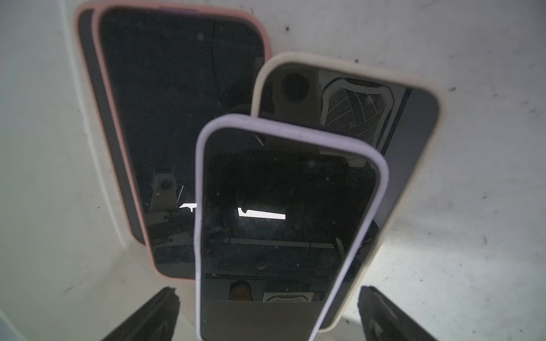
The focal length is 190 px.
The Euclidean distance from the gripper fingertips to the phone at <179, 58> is 10.6cm.
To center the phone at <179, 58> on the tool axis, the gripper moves 3.9cm to the left and 9.4cm up.
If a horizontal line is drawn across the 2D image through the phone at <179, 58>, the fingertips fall below it.
